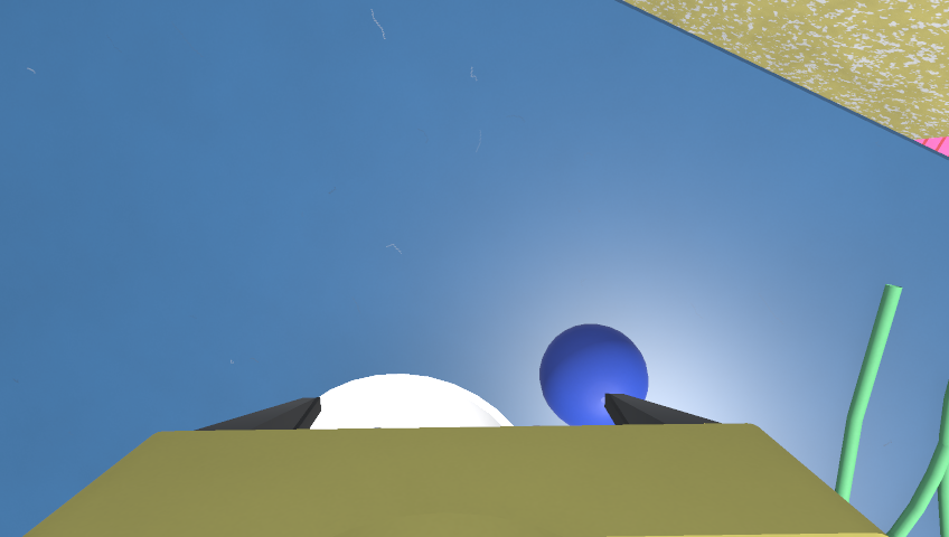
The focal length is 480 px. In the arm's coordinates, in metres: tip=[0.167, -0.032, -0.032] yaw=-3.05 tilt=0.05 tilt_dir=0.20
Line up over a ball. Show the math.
Ball: pixel (590, 373)
Going straight down, the gripper lands at: (470, 351)
Error right in the picture ≈ 0.043 m
Error up in the picture ≈ 0.007 m (measured parallel to the ground, though from here the point appears below the landing spot)
Picture right, in the arm's axes = (cos(yaw), sin(yaw)) = (cos(-3.05), sin(-3.05)) = (-0.996, -0.091)
Picture up, in the arm's axes = (-sin(yaw), cos(yaw)) = (0.091, -0.996)
Move = error right * picture right + error up * picture up = 0.043 * (-0.996, -0.091) + 0.007 * (0.091, -0.996) = (-0.042, -0.011) m
Target = tip + move = (0.167, -0.032) + (-0.042, -0.011) = (0.125, -0.043) m
Length of the move = sqrt((-0.042)^2 + (-0.011)^2) = 0.043 m
Lined up to begin with (within 0.02 m)? 0.043 >= 0.02, so no
